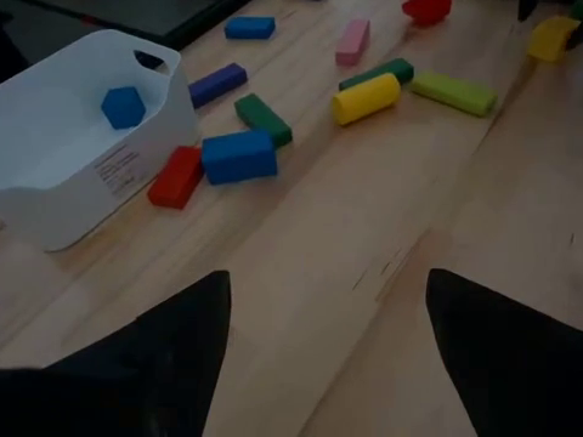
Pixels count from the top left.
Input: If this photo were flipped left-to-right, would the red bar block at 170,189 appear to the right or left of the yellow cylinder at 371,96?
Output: right
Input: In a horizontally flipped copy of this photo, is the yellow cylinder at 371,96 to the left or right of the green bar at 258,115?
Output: left
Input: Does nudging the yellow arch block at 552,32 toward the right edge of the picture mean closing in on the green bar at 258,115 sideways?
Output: no
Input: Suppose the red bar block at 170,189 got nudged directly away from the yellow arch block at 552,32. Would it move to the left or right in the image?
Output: left
